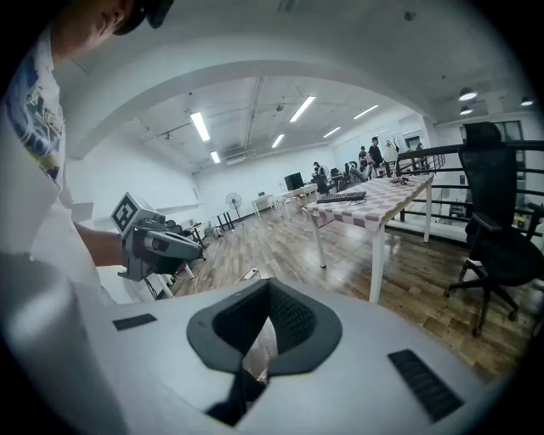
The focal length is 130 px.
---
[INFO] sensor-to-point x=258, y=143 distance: 598 cm
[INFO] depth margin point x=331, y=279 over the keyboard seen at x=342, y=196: 18 cm
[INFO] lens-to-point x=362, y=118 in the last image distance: 437 cm
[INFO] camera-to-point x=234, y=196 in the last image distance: 633 cm
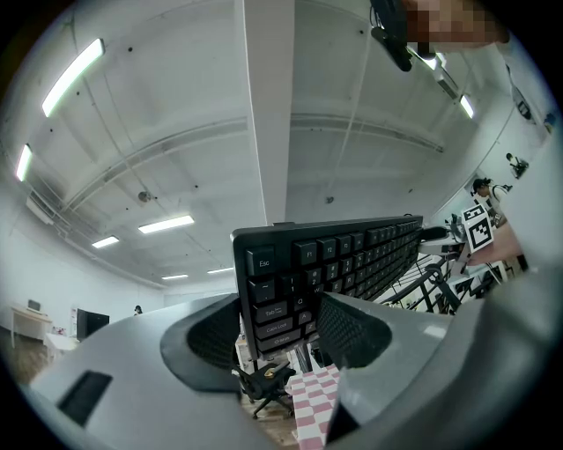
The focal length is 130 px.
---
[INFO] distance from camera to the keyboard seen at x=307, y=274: 9 cm
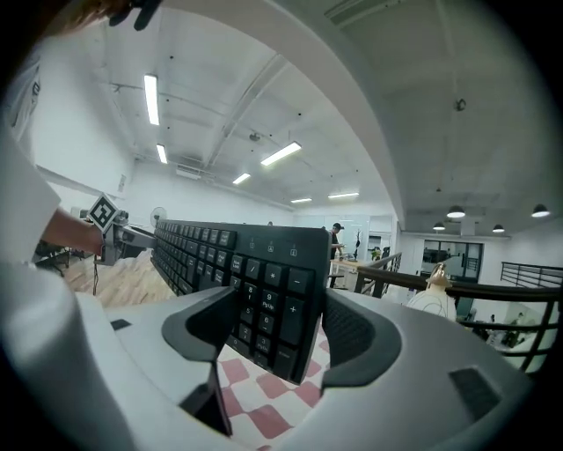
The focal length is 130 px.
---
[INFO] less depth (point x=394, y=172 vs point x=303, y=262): Point x=303, y=262
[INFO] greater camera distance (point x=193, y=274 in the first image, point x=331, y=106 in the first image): Point x=331, y=106 in the first image
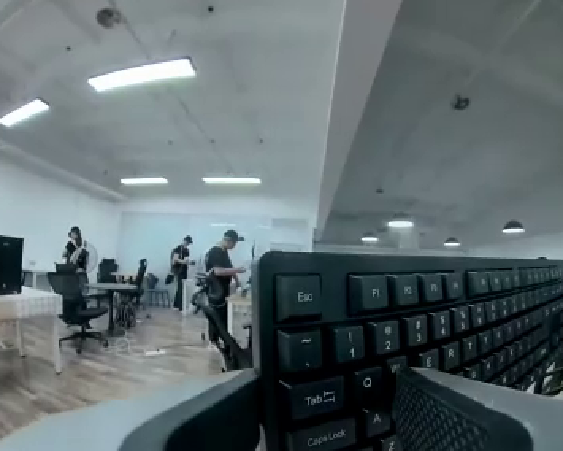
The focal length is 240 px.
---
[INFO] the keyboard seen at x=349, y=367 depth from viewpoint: 9 cm
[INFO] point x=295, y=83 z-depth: 314 cm
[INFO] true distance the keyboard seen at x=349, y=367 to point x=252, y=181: 603 cm
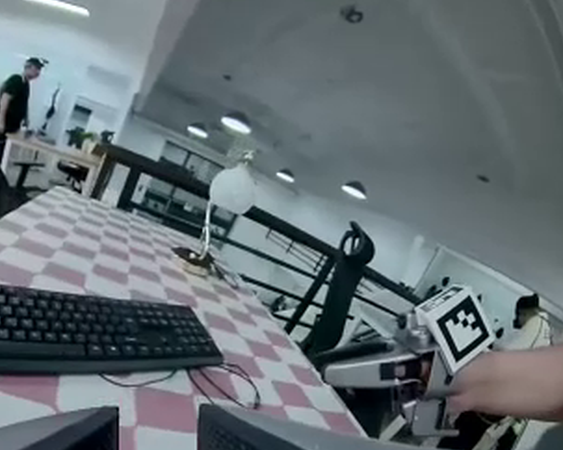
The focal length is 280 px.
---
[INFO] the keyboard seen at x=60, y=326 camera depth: 25 cm
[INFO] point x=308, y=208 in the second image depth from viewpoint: 344 cm
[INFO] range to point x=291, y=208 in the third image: 733 cm
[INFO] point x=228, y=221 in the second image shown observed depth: 354 cm
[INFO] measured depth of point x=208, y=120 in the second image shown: 141 cm
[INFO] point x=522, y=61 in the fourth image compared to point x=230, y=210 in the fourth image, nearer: Point x=522, y=61 in the fourth image
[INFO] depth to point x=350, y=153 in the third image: 326 cm
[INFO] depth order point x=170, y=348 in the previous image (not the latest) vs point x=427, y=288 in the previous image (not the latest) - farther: Point x=170, y=348 in the previous image (not the latest)
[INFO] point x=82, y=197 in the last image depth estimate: 96 cm
